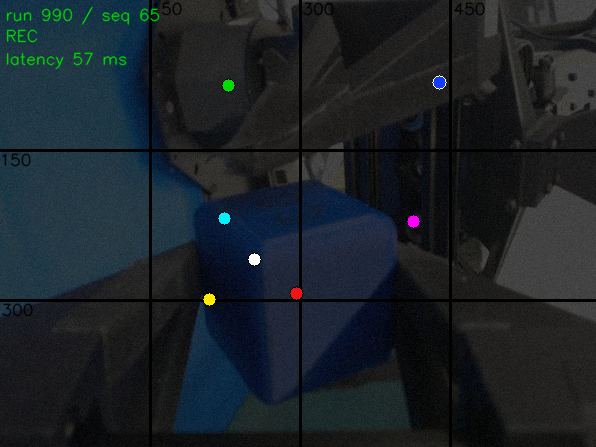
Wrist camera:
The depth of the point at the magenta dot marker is 20 cm.
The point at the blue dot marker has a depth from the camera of 16 cm.
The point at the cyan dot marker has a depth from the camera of 14 cm.
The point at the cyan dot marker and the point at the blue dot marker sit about 7 cm from each other.
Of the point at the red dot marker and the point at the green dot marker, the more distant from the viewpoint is the point at the green dot marker.
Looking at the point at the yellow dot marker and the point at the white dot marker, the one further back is the point at the yellow dot marker.
